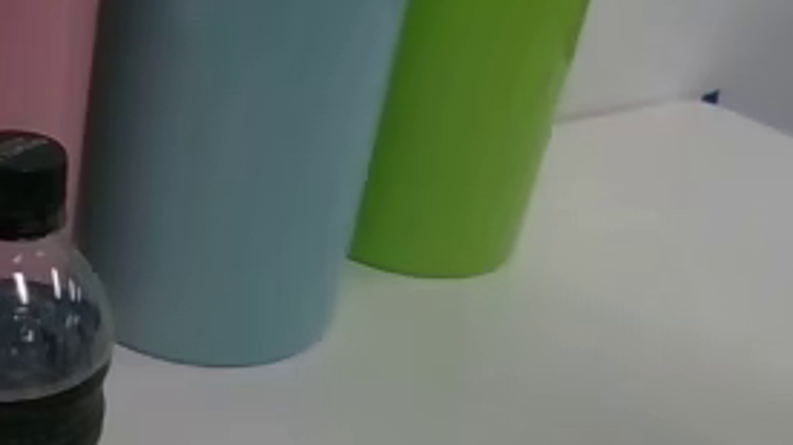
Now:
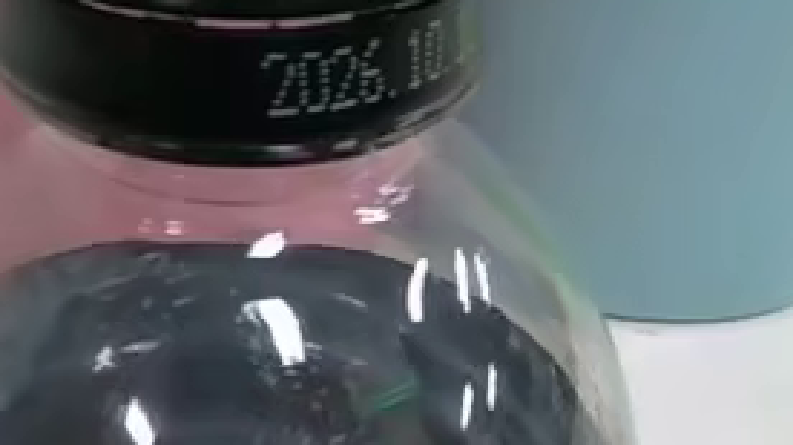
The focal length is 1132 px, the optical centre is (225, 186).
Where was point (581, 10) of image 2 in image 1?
[165, 204]
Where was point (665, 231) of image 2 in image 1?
[213, 314]
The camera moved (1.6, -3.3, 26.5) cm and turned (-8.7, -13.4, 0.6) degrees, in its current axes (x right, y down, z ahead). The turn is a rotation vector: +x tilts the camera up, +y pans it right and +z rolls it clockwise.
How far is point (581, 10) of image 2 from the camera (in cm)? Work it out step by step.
Same point in image 1: (165, 204)
Lens distortion: small
Corrected for the turn = (165, 204) rotated by (8.7, 13.4, -0.6) degrees = (433, 29)
Disparity in x = 433 - 581 = -148 px
Pixels from centre = 433 - 225 = 208 px
Depth = (focal length * move right - pixels from centre * move ahead) / disparity = (1132 * 1.6 - 208 * 26.5) / (-148) = (1811.2 - 5512) / (-148) = -3700.8 / (-148) = 25.0 cm
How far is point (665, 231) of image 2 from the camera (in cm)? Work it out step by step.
Same point in image 1: (213, 314)
Lens distortion: small
Corrected for the turn = (213, 314) rotated by (8.7, 13.4, -0.6) degrees = (482, 141)
Disparity in x = 482 - 665 = -183 px
Pixels from centre = 482 - 225 = 257 px
Depth = (focal length * move right - pixels from centre * move ahead) / disparity = (1132 * 1.6 - 257 * 26.5) / (-183) = (1811.2 - 6810.5) / (-183) = -4999.3 / (-183) = 27.3 cm
